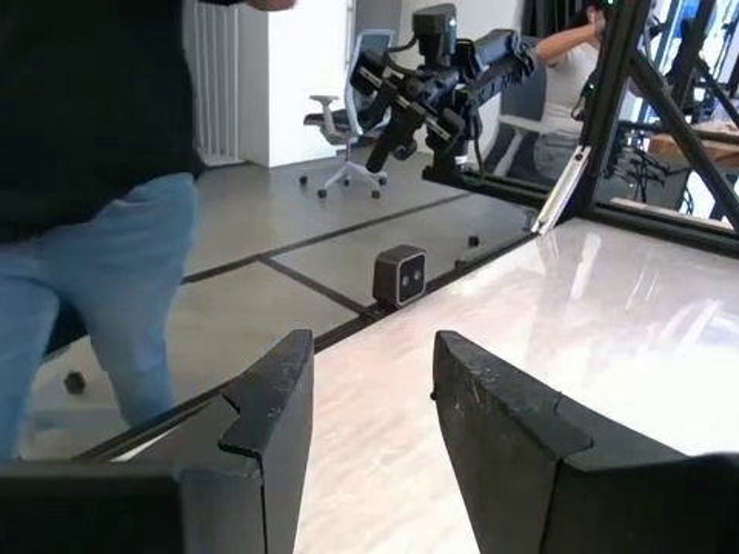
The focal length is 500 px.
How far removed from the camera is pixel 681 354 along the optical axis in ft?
1.528

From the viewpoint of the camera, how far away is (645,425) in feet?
1.219

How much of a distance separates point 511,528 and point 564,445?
0.79 inches

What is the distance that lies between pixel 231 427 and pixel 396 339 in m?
0.368

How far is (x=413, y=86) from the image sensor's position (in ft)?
2.534

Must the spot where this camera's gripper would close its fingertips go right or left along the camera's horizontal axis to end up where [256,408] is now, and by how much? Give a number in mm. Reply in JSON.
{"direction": "left", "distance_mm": 20}

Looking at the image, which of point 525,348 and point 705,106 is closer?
point 525,348

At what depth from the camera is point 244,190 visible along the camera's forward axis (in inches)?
136.36

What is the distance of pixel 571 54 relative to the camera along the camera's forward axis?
2.288m

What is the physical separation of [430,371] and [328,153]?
4017 millimetres

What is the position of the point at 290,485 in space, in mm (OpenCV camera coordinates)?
(-12, 31, 75)

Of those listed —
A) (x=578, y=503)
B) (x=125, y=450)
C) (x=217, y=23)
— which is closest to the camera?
(x=578, y=503)

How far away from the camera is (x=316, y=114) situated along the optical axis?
12.893ft

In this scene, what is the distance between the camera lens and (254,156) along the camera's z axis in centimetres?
394.8

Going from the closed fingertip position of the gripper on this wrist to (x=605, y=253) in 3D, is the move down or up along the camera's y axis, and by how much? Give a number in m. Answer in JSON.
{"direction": "up", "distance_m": 0.050}

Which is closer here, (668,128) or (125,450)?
(125,450)

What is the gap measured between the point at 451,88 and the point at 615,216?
33.0 cm

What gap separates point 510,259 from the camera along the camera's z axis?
2.105 ft

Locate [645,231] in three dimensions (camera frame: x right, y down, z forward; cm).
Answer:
(40.9, -6.7, 76.6)

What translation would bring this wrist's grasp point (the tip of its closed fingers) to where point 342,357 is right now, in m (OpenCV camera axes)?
(-0.025, 0.045, 0.287)

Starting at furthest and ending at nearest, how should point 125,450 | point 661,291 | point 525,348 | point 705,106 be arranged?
1. point 705,106
2. point 661,291
3. point 525,348
4. point 125,450

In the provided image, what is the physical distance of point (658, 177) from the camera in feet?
6.257

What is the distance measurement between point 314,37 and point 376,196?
1295 millimetres

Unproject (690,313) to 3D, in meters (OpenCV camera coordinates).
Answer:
(0.336, 0.038, 0.543)

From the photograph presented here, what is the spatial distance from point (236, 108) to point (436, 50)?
3394 mm

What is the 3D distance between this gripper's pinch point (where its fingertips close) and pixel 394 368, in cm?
28.6

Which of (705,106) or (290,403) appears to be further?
(705,106)
